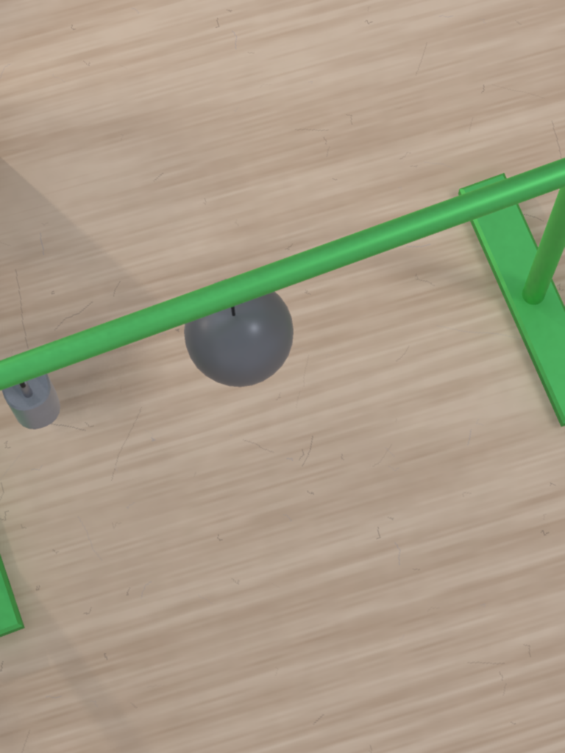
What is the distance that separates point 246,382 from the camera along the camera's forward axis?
85.5 cm

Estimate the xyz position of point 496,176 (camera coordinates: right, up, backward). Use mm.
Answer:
(132, 123, -1028)

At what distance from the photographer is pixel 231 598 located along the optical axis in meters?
0.966

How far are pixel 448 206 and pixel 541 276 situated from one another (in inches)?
6.35

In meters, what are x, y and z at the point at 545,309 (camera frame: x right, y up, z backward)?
(0.158, 0.040, -1.001)

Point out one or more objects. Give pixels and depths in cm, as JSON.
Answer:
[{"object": "ball", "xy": [242, 341], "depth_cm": 83.8}]

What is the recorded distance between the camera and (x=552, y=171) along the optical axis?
2.674 feet

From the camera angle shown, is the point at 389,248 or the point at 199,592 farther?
the point at 199,592

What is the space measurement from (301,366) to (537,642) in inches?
8.41

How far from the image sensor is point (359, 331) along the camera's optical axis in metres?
1.011

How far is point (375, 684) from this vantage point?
0.950m

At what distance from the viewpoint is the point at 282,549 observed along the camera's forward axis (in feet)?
3.194

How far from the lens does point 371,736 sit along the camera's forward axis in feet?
3.091

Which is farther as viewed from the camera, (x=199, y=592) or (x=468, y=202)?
(x=199, y=592)

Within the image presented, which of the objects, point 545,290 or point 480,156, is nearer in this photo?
point 545,290

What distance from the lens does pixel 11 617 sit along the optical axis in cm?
95.2

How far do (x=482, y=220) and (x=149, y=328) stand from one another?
0.297 meters

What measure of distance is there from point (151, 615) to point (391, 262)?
10.19 inches
